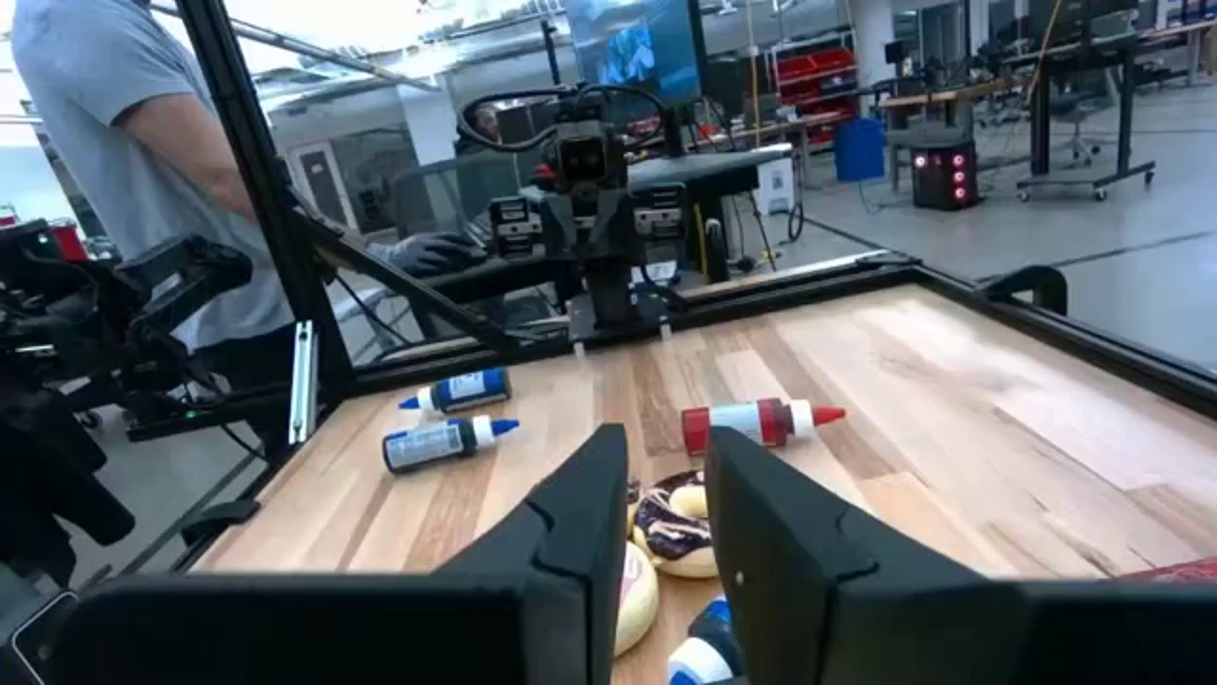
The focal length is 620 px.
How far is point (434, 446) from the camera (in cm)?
54.5
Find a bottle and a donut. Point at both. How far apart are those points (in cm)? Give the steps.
Bottle: pixel (767, 419), depth ≈ 45.8 cm
Donut: pixel (674, 539), depth ≈ 35.1 cm
Offset in the image plane ≈ 9.7 cm
Depth offset = 45.8 - 35.1 = 10.7 cm
Straight-line distance = √(offset in the image plane² + depth offset²) = √(9.7² + 10.7²) = 14.4 cm
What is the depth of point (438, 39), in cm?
440.9
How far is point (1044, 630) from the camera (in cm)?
3.6
